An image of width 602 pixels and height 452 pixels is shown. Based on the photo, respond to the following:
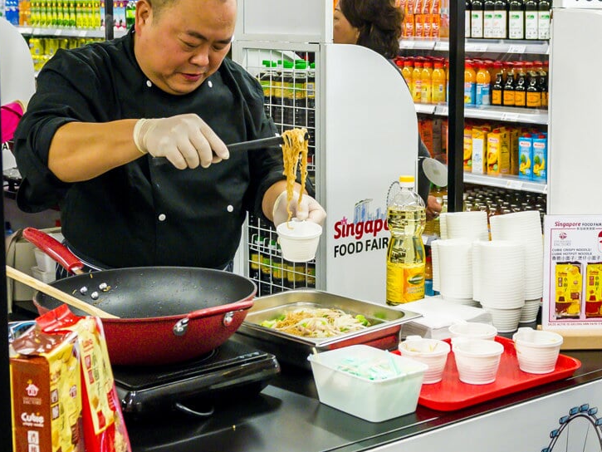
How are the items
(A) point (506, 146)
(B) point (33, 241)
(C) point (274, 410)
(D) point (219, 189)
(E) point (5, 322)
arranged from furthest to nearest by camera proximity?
1. (A) point (506, 146)
2. (D) point (219, 189)
3. (B) point (33, 241)
4. (C) point (274, 410)
5. (E) point (5, 322)

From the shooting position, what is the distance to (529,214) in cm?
273

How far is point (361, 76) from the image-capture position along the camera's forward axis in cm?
404

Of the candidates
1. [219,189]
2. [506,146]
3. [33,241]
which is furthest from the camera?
[506,146]

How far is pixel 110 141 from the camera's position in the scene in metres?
2.52

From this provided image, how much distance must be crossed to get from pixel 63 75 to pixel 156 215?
45 centimetres

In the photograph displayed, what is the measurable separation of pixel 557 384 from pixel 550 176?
794 millimetres

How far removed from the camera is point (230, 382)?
2.07 metres

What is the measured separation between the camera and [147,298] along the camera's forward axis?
2322 mm

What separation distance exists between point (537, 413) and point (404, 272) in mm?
719

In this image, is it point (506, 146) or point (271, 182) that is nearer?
point (271, 182)

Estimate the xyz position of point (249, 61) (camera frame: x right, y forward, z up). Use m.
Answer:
(-0.20, 4.22, 0.65)

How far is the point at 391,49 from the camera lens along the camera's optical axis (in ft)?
16.1

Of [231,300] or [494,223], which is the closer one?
[231,300]

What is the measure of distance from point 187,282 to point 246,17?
6.77ft

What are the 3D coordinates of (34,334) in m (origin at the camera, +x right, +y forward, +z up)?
(-0.40, 1.69, -0.16)

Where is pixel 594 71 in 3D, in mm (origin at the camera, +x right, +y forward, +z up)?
(774, 2740, 406)

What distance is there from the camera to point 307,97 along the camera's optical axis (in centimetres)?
403

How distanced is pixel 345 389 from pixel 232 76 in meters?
1.37

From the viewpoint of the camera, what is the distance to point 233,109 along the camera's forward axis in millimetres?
3143

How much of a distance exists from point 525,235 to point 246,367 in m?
0.95

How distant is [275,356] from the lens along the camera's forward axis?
2.26 metres

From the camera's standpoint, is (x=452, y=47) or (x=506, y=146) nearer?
(x=452, y=47)
